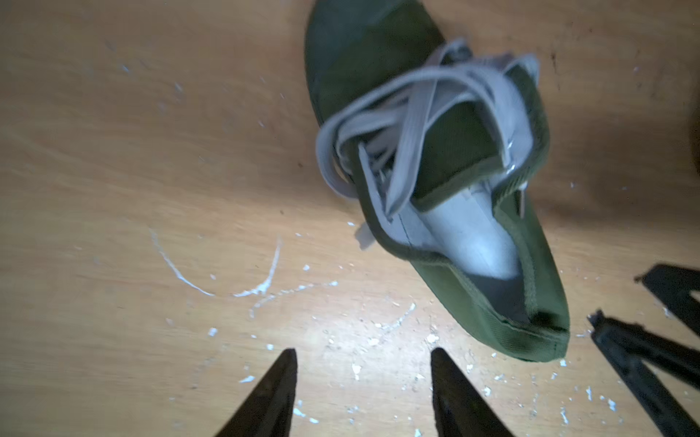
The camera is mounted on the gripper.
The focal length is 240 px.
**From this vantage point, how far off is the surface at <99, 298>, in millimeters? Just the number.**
187

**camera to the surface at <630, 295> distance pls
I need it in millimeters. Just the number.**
214

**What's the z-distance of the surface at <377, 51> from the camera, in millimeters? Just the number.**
170

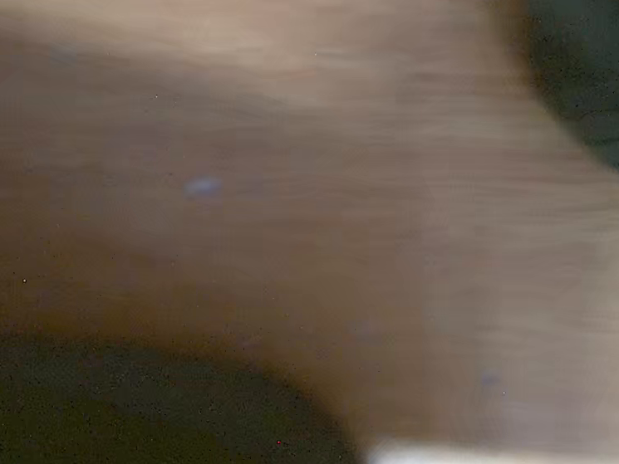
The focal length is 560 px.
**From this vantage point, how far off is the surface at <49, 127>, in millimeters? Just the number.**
111

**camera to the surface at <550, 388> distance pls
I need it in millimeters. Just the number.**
116

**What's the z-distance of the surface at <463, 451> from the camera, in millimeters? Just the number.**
118

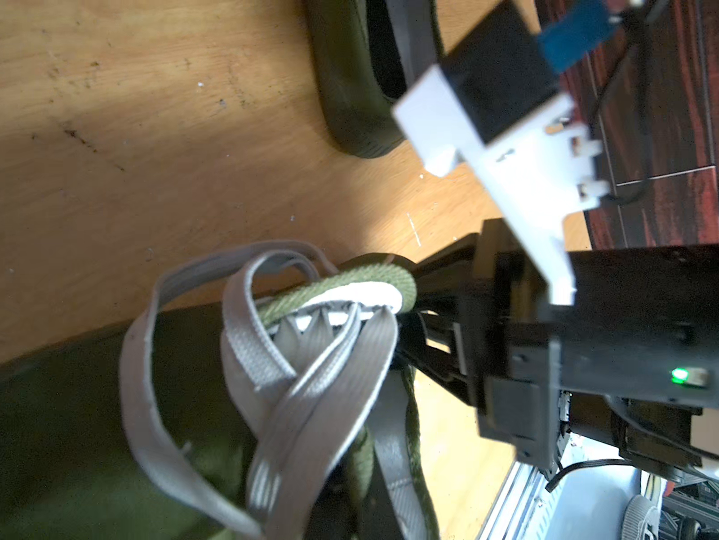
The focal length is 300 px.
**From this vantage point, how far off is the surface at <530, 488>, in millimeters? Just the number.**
417

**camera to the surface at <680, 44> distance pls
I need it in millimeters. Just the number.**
440

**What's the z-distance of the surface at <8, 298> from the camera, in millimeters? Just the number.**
126

